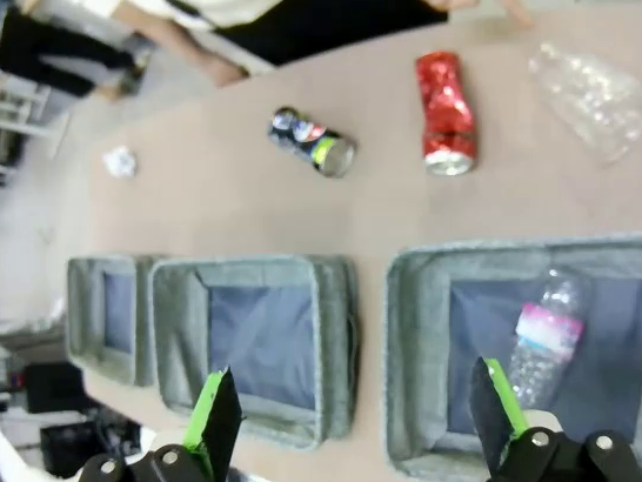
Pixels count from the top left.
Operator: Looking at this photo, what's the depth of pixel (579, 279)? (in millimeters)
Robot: 351 mm.
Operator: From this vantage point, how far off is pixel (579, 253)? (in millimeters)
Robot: 344 mm.
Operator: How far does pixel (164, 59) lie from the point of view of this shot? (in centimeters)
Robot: 242.9 cm.
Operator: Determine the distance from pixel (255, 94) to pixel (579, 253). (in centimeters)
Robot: 48.9 cm.
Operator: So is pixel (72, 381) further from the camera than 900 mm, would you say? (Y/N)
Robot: Y.
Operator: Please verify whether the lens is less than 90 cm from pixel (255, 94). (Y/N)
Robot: Y.
